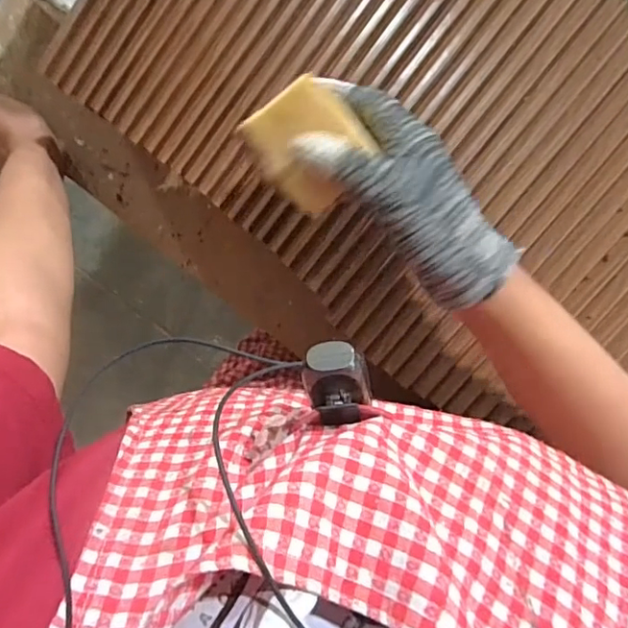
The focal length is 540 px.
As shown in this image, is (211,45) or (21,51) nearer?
(211,45)

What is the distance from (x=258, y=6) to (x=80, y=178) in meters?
0.254

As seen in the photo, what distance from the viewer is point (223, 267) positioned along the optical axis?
0.525 m

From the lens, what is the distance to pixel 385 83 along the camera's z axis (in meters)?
0.394

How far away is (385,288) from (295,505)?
0.814 ft

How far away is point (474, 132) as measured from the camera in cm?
39.1

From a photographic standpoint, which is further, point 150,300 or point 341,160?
point 150,300

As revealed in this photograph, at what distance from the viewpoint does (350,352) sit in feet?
0.709

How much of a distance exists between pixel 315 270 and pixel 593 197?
200mm

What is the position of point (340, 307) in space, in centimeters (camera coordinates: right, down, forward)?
(1.7, -0.5, 40.8)

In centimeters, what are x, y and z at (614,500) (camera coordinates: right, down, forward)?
(12.7, 8.0, 24.3)

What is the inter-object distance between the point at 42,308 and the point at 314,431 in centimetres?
20.9

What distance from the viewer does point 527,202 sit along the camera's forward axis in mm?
390

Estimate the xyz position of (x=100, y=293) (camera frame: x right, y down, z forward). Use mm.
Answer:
(-579, -57, 1409)

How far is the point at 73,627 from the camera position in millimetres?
166

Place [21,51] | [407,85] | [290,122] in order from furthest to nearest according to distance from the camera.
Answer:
[21,51], [407,85], [290,122]

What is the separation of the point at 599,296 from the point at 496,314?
126mm

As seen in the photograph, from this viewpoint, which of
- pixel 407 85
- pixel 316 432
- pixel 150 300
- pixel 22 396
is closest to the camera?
pixel 316 432

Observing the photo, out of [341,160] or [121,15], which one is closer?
[341,160]

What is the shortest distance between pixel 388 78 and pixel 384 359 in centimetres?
20.7

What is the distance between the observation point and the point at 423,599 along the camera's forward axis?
17.3 cm

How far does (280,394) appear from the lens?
0.272 metres

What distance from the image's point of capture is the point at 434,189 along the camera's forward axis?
0.294 metres
